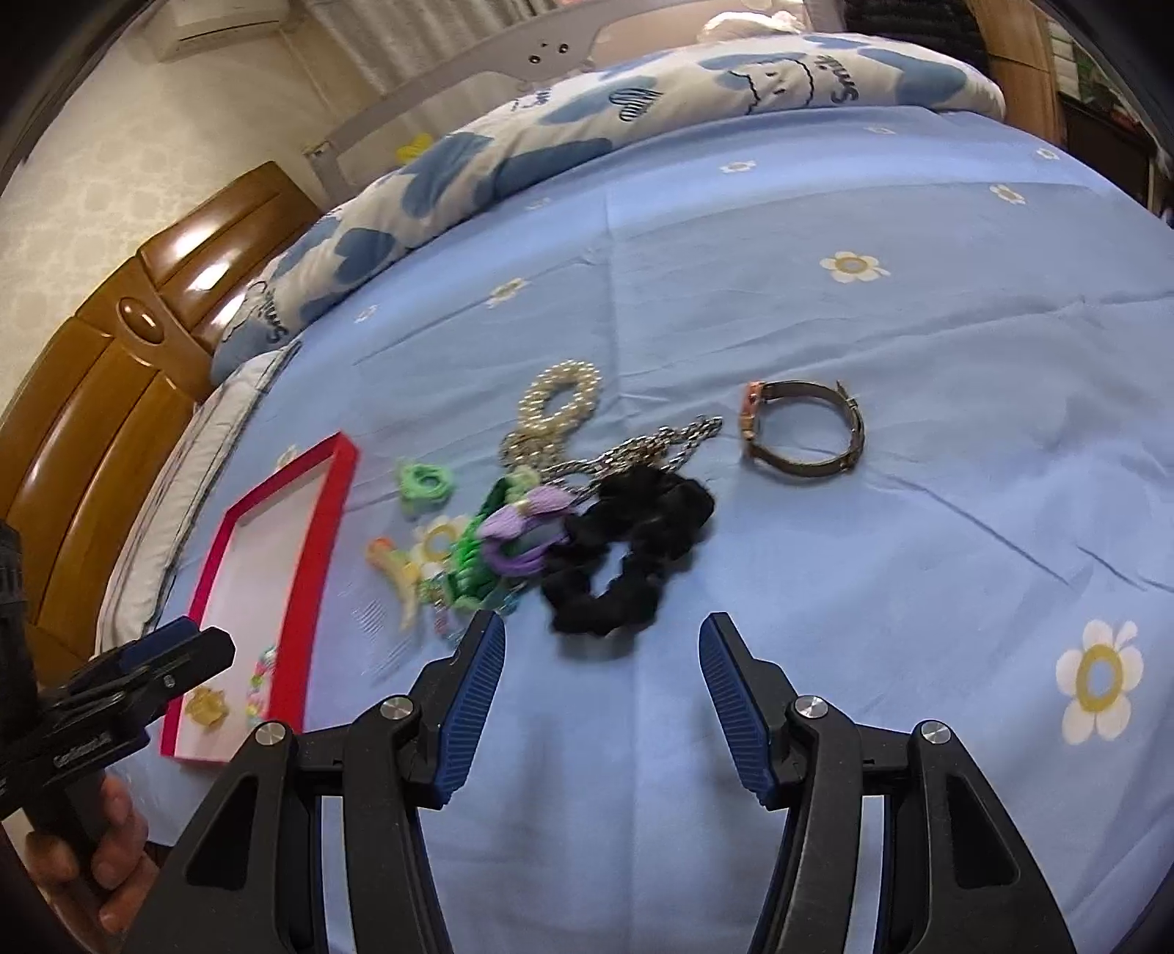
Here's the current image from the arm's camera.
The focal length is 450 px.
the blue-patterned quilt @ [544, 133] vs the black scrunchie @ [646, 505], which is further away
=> The blue-patterned quilt.
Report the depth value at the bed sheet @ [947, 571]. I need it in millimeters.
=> 133 millimeters.
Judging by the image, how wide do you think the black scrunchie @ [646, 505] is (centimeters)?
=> 5.0 centimeters.
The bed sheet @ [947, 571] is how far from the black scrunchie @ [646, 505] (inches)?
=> 5.1 inches.
